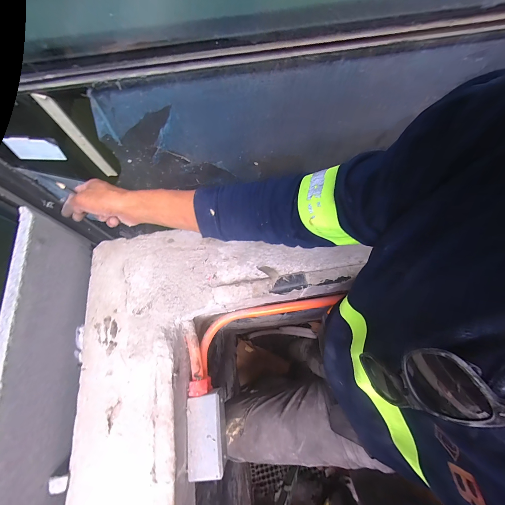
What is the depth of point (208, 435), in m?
0.379
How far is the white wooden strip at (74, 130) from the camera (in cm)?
50.3
